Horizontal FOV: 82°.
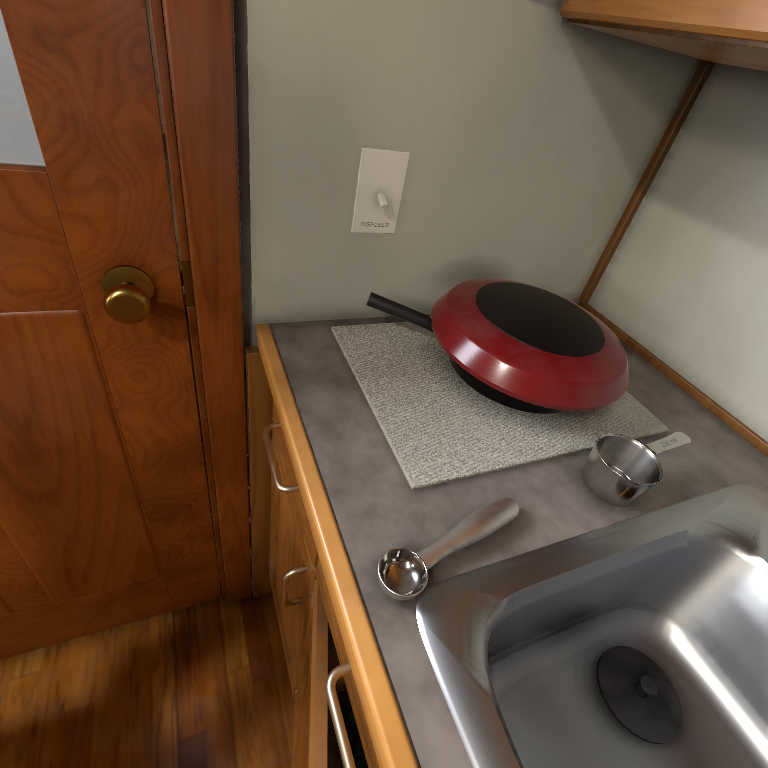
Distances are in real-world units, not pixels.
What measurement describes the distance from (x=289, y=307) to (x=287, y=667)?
855 millimetres

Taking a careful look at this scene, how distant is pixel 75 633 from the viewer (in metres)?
1.08

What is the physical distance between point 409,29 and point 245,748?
1.38 meters

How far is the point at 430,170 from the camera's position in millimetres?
637

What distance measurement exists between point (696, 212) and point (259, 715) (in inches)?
54.58

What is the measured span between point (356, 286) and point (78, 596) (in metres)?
0.94

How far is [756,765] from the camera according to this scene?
0.50 m

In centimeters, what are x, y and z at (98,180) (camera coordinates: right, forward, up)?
(-32.7, 50.4, 23.3)

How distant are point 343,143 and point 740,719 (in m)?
0.86

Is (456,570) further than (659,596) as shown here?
No

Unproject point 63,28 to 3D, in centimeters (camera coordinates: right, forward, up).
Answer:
(-30.4, 41.7, 33.7)

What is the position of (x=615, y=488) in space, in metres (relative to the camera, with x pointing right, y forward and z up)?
(0.273, 0.518, -0.123)

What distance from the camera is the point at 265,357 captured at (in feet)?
2.11

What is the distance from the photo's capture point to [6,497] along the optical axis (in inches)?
29.07

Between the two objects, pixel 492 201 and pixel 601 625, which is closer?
pixel 601 625

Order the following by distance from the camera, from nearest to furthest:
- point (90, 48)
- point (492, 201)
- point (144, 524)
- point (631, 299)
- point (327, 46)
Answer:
point (90, 48)
point (327, 46)
point (492, 201)
point (631, 299)
point (144, 524)

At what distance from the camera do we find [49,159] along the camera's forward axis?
476 mm

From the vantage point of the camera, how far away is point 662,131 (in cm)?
74.3

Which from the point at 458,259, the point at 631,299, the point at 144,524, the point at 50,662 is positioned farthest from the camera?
the point at 50,662

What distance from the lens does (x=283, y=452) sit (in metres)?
0.73

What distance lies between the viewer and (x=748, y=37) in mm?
382

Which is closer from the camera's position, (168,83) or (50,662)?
(168,83)

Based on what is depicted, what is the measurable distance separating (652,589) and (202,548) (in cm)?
91.9
